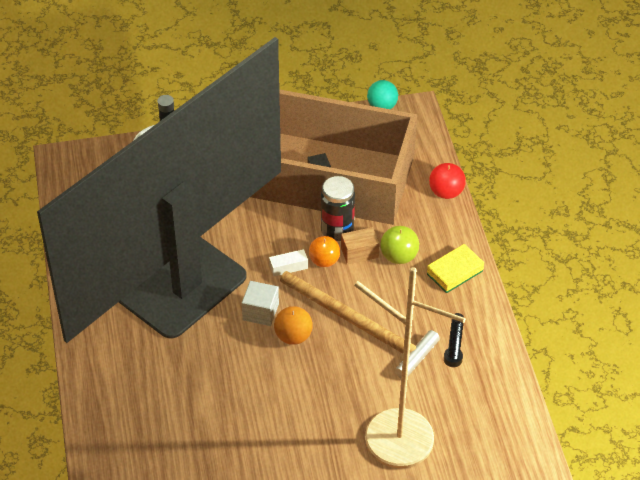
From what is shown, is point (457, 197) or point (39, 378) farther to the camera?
point (39, 378)

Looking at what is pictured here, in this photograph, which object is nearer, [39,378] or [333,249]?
[333,249]

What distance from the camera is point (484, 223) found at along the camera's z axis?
4134 millimetres

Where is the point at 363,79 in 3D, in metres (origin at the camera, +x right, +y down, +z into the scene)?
(0.130, -0.481, 4.506)

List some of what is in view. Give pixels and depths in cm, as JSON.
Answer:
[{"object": "monitor", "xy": [166, 207], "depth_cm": 269.4}, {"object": "ball", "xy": [382, 94], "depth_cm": 317.8}]

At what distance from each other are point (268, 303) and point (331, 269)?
18.4 centimetres

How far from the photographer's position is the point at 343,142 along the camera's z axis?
3150 millimetres

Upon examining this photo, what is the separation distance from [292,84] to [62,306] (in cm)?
199.1

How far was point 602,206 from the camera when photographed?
13.703ft

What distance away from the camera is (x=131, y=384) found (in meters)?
2.761

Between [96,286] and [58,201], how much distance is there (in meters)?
0.267

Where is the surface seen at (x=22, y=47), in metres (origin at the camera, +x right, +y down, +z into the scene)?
(-0.909, -0.588, 4.592)

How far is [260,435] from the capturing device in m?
2.690

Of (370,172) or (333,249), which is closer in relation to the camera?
(333,249)

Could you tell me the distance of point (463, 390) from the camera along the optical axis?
2.755 metres

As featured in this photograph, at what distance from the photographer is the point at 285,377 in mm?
2772

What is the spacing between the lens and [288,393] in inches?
108.23

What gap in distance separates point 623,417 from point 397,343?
113.3 cm
